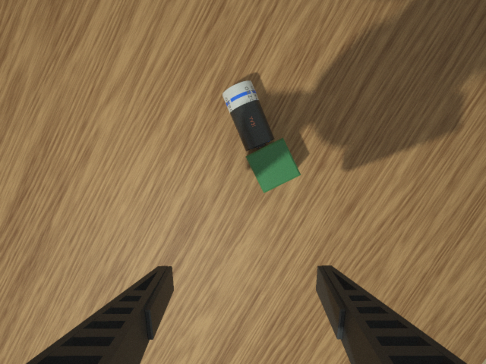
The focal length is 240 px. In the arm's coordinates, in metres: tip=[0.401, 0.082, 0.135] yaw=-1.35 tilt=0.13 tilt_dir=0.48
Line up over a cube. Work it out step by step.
Cube: at (274, 165)
Where the gripper would land: (248, 220)
Error right in the picture ≈ 0.020 m
Error up in the picture ≈ 0.052 m
Picture right, in the arm's axes = (cos(yaw), sin(yaw)) = (cos(-1.35), sin(-1.35)) = (0.219, -0.976)
Picture up, in the arm's axes = (-sin(yaw), cos(yaw)) = (0.976, 0.219)
Move = error right × picture right + error up × picture up = 0.020 × (0.219, -0.976) + 0.052 × (0.976, 0.219) = (0.055, -0.008) m
Target = tip + move = (0.401, 0.082) + (0.055, -0.008) = (0.456, 0.074) m
Length of the move = √(0.055² + (-0.008)²) = 0.056 m
Already lined up (within 0.02 m)? 0.056 ≥ 0.02, so no
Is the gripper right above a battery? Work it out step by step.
Battery: at (248, 115)
Where the gripper would land: (248, 220)
Error right in the picture ≈ 0.000 m
Error up in the picture ≈ 0.090 m
Picture right, in the arm's axes = (cos(yaw), sin(yaw)) = (cos(-1.35), sin(-1.35)) = (0.219, -0.976)
Picture up, in the arm's axes = (-sin(yaw), cos(yaw)) = (0.976, 0.219)
Move = error right × picture right + error up × picture up = 0.000 × (0.219, -0.976) + 0.090 × (0.976, 0.219) = (0.088, 0.020) m
Target = tip + move = (0.401, 0.082) + (0.088, 0.020) = (0.489, 0.102) m
Length of the move = √(0.088² + 0.020²) = 0.090 m
Lined up (within 0.02 m)? 0.090 ≥ 0.02, so no
